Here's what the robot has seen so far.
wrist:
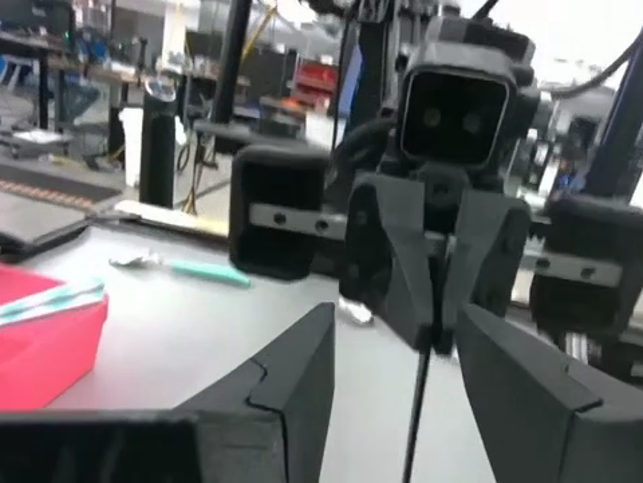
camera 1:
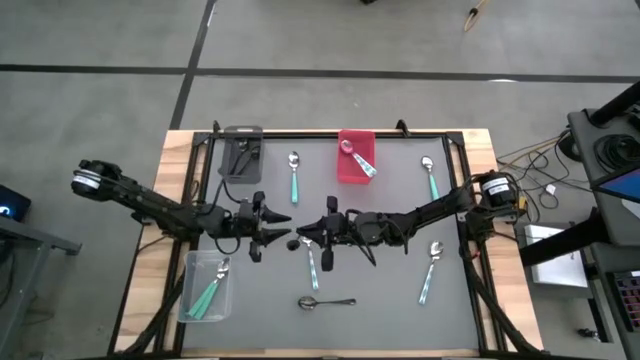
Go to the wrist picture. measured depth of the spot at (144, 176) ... 1920 millimeters.
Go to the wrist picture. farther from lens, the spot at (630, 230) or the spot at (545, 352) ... The spot at (630, 230).
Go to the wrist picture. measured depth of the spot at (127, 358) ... 427 millimeters.
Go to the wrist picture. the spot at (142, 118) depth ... 1858 millimeters.
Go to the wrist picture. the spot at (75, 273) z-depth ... 566 millimeters.
